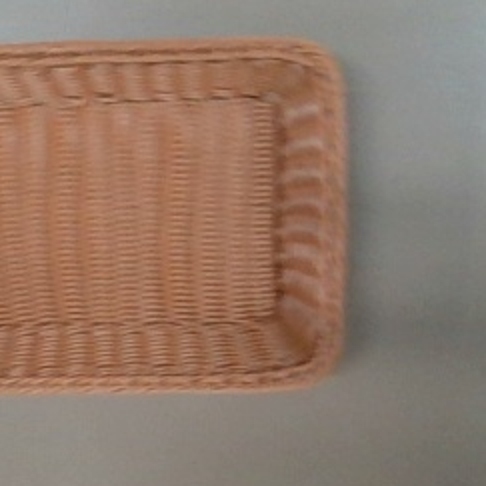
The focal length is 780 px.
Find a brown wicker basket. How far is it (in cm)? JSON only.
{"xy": [89, 217], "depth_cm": 59.5}
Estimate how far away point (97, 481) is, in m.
0.648
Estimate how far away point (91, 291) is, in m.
0.607
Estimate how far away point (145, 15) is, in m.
0.565
